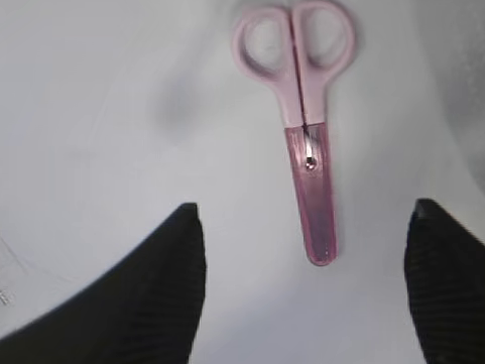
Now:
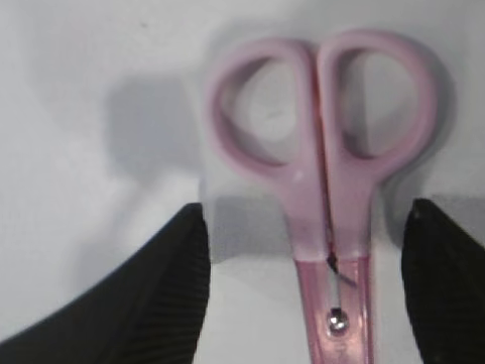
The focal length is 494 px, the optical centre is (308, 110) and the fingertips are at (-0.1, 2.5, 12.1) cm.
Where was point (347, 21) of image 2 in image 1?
out of view
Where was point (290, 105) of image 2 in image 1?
[278, 42]
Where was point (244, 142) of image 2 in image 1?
[253, 62]
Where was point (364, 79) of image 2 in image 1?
[315, 29]
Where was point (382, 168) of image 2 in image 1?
[330, 72]
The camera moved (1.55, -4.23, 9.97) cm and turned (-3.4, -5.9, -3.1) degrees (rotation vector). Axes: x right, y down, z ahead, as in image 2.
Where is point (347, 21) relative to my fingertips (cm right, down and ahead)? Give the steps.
In image 1: out of view, so can't triangulate
Estimated depth ~ 11.0 cm
Right of the camera = (x - centre x) * depth / focal length = (347 - 308) * 11.0 / 494 = 0.9 cm
Down from the camera = (y - centre y) * depth / focal length = (21 - 110) * 11.0 / 494 = -2.0 cm
Offset = (right, down, depth) - fingertips = (0.9, -2.0, 11.0) - (-0.1, 2.5, 12.1) = (1.0, -4.5, -1.1) cm
Between the fingers? no
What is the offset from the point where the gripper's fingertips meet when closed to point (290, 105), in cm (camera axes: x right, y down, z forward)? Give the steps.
In image 1: (278, 42)
Lens distortion: small
With the camera's turn undone = (278, 42) rotated by (3.4, 5.9, 3.1) degrees = (333, 12)
Disparity in y = 12 - 105 = -93 px
Pixels from centre = 12 - 110 = -98 px
Depth = (focal length * move down - pixels from centre * move ahead) / disparity = (494 * (-4.23) - (-98) * 9.97) / (-93) = (-2089.62 - (-977.06)) / (-93) = -1112.56 / (-93) = 12.0 cm
Right of the camera = (x - centre x) * depth / focal length = (290 - 308) * 12.0 / 494 = -0.4 cm
Down from the camera = (y - centre y) * depth / focal length = (105 - 110) * 12.0 / 494 = -0.1 cm
Offset = (right, down, depth) - fingertips = (-0.4, -0.1, 12.0) - (-0.1, 2.5, 12.1) = (-0.3, -2.6, -0.1) cm
Between the fingers? no
